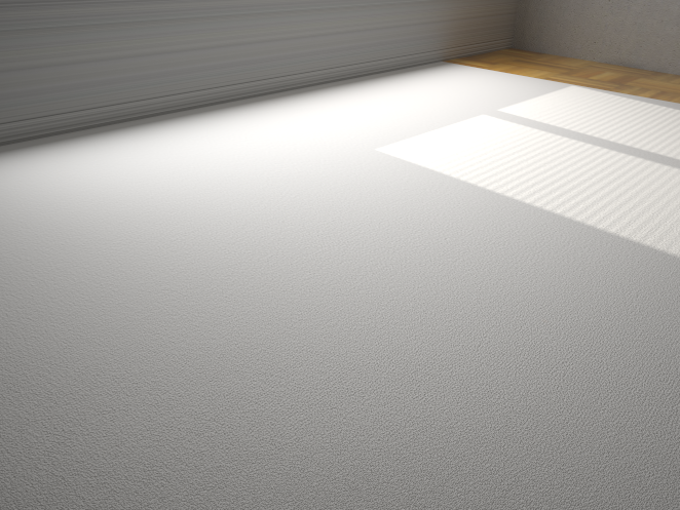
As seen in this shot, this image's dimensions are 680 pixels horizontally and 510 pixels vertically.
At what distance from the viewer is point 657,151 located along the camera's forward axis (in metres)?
4.68

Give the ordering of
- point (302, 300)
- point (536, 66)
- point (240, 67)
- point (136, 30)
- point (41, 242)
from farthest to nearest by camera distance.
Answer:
point (536, 66) → point (240, 67) → point (136, 30) → point (41, 242) → point (302, 300)

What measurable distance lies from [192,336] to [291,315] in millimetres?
289

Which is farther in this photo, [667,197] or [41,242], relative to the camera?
[667,197]

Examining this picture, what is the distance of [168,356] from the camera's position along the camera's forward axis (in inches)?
87.8

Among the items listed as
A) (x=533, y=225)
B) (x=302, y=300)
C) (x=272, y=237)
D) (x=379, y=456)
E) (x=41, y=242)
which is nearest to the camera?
(x=379, y=456)

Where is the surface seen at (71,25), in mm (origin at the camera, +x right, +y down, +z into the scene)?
(-1176, -1003, 3908)

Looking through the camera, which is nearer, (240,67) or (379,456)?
(379,456)

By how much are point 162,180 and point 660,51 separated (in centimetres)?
528

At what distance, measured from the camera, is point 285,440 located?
1.94m

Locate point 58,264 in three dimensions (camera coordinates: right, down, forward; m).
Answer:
(-0.83, 0.02, 2.69)

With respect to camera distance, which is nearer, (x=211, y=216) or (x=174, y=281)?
(x=174, y=281)

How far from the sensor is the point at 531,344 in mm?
2448

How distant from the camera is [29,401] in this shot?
6.56 feet

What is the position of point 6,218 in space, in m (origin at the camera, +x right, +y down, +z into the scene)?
(-1.10, -0.12, 3.01)

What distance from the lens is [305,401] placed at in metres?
2.09

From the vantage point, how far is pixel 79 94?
4062 mm

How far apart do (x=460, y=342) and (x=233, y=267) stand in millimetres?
754

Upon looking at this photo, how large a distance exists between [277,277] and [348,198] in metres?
0.85

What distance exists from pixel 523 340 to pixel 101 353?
1090 millimetres

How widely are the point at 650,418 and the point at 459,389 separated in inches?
17.4

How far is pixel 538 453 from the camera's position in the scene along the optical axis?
197 centimetres

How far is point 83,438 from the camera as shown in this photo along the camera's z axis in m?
1.89
